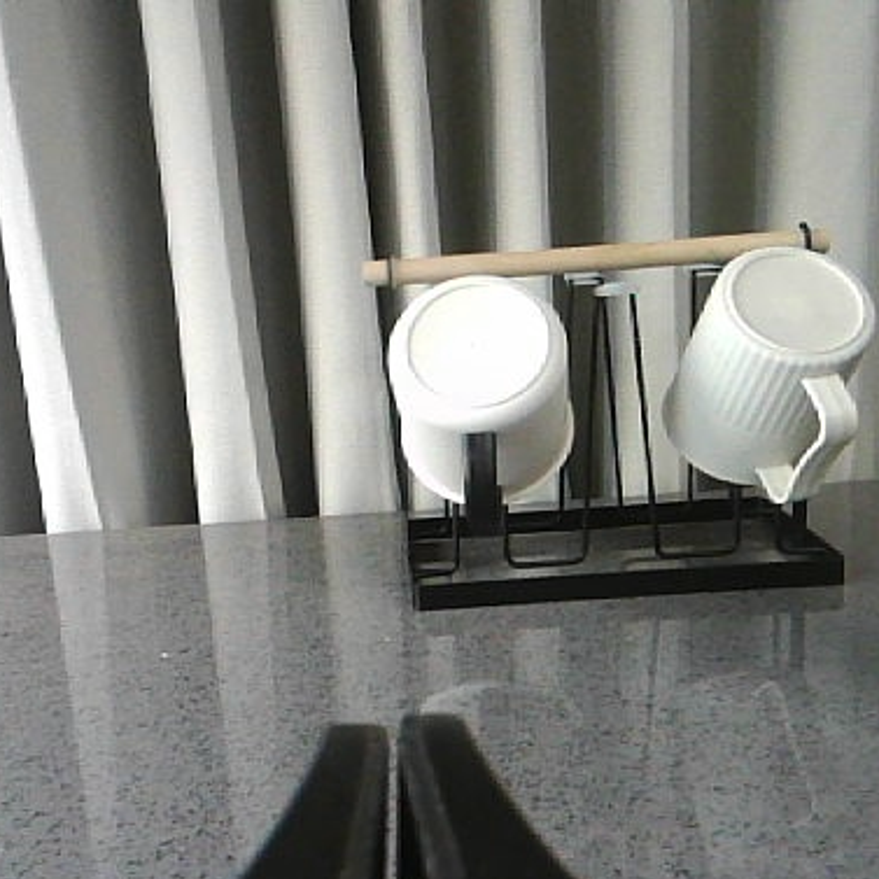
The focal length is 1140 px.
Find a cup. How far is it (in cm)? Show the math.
Position in the image: (758, 409)
Opposite edges: (731, 481), (826, 258)
Apparent size = sqrt((826 - 731)^2 + (481 - 258)^2) = 242 px
Actual size ≈ 12.0 cm
Distance = focal length * actual size / apparent size = 1140 * 12.0 / 242 = 56.5 cm
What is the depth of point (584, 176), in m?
0.75
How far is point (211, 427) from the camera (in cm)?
78.1
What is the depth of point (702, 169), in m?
0.75
